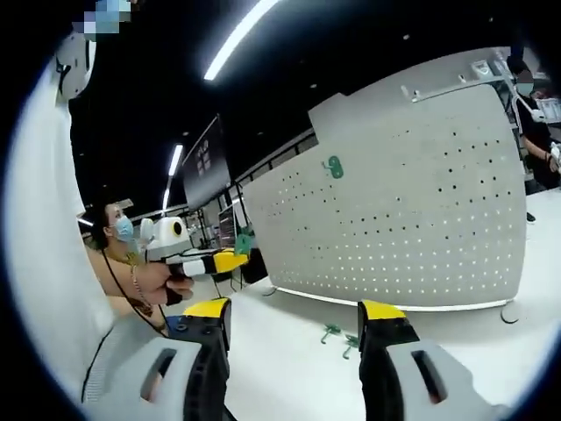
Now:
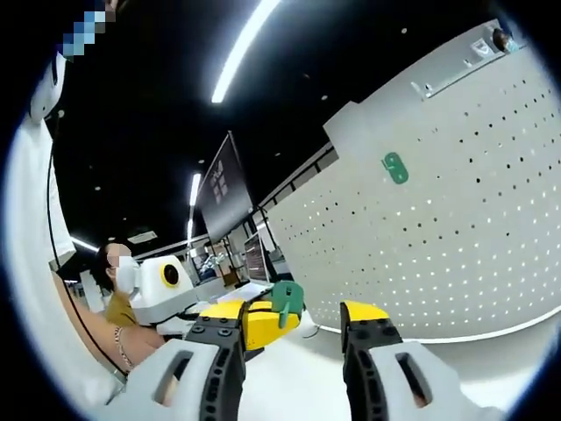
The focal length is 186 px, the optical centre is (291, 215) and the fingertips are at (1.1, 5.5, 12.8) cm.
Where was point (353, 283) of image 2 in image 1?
[311, 257]
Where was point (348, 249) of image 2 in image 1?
[311, 230]
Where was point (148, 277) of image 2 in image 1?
[164, 229]
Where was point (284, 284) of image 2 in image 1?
[241, 237]
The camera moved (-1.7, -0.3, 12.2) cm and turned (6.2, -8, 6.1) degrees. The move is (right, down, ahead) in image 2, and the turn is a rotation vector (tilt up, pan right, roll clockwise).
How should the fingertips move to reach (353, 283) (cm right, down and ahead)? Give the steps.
In image 1: (311, 257)
Lens distortion: too large to triangulate
Depth: about 33.3 cm
Right of the camera: about 12.2 cm
Down from the camera: about 13.3 cm
Offset = (right, down, depth) - fingertips = (12.2, 13.3, 33.3) - (1.1, 5.5, 12.8) = (11.1, 7.8, 20.5) cm
Would closing now pinch that exact spot? no
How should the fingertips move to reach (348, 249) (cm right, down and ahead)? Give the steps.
In image 1: (311, 230)
Lens distortion: too large to triangulate
Depth: about 32.5 cm
Right of the camera: about 10.5 cm
Down from the camera: about 6.1 cm
Offset = (right, down, depth) - fingertips = (10.5, 6.1, 32.5) - (1.1, 5.5, 12.8) = (9.4, 0.6, 19.7) cm
Would closing now pinch that exact spot? no
